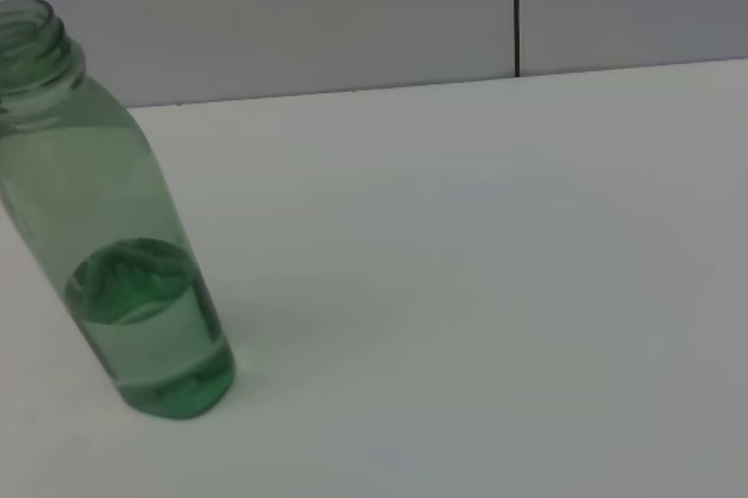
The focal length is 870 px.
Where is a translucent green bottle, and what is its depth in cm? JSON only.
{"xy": [83, 190], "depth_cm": 36.0}
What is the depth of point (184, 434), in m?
0.46
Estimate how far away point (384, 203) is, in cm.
58.1
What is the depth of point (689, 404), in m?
0.45
